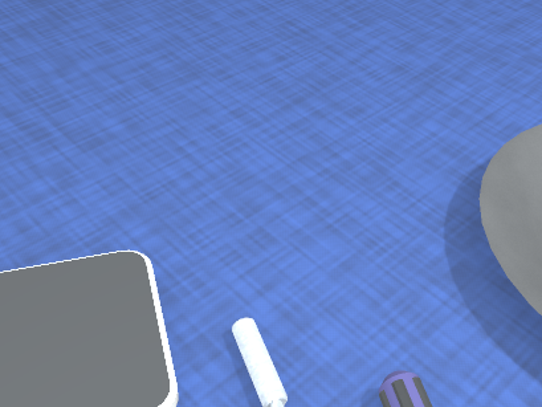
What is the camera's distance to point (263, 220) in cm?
27.4

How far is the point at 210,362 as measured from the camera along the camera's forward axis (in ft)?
0.733

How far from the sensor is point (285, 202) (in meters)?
0.283

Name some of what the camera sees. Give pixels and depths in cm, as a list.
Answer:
- phone (24, 365): 21.2 cm

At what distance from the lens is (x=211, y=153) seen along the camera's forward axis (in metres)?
0.306

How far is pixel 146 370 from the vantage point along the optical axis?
21.1 cm

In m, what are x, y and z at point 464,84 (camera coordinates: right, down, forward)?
(0.107, -0.066, 0.357)

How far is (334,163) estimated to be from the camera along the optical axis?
0.303m

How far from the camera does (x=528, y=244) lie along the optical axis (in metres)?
0.253

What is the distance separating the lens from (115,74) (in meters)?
0.350
